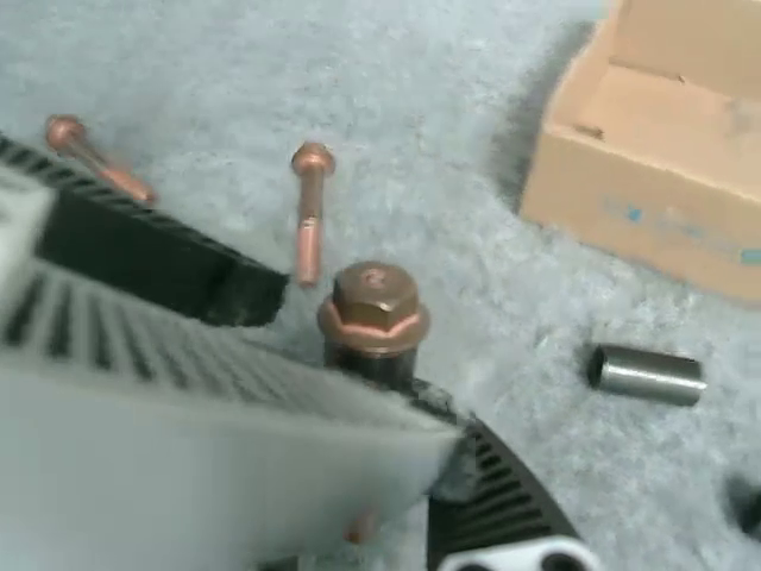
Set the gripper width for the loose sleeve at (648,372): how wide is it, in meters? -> around 0.017 m
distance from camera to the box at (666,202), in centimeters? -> around 20.6 cm
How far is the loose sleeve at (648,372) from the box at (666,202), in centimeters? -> around 6.6 cm
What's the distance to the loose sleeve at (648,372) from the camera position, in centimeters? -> around 18.9 cm
